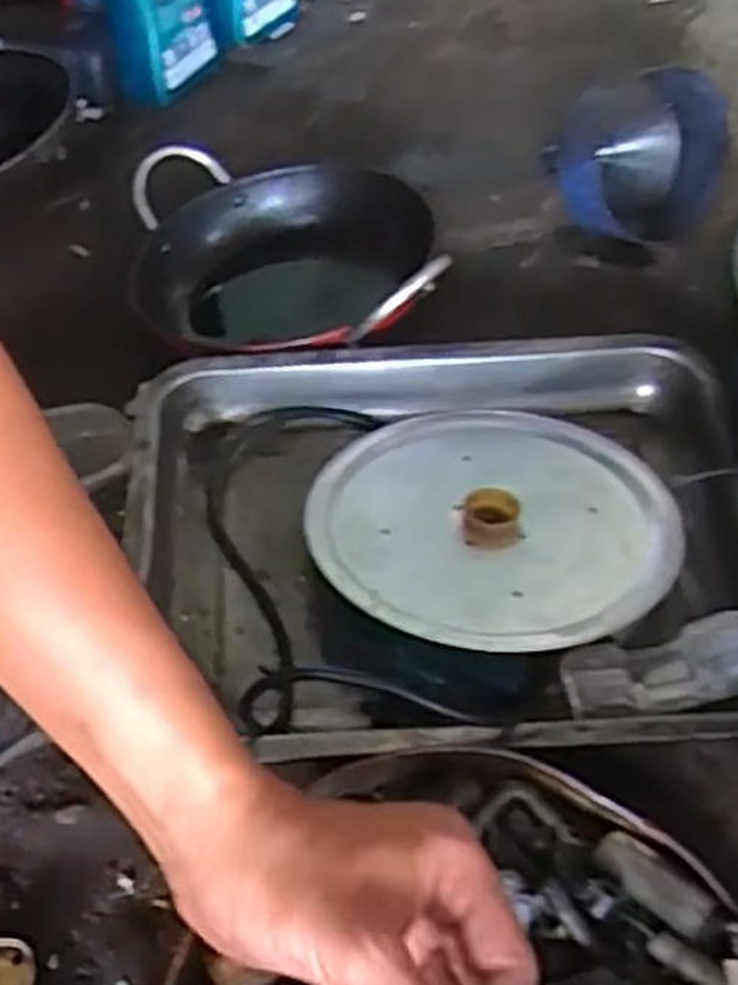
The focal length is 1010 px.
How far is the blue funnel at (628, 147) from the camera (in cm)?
74.4
